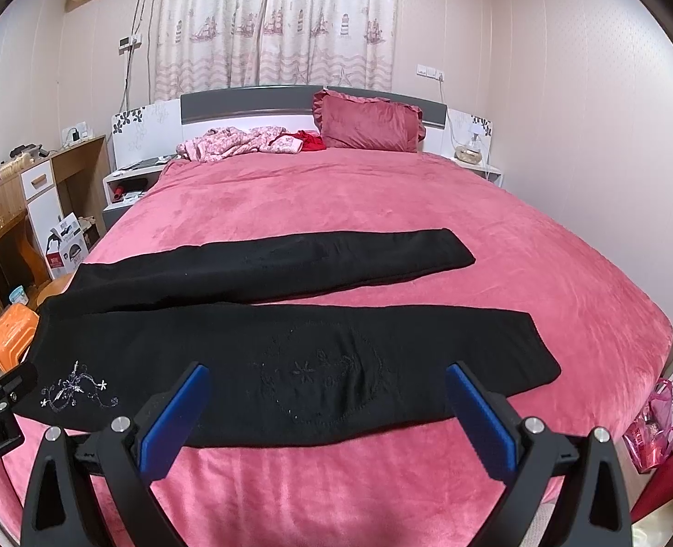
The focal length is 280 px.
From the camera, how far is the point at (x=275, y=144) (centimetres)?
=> 138.8
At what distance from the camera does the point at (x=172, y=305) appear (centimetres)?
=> 36.9
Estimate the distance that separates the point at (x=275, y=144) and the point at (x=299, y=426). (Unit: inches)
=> 57.1
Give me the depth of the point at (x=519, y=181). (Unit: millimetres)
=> 1808
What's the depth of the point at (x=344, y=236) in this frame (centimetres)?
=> 54.5
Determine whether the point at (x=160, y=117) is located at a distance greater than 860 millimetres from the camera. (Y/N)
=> Y
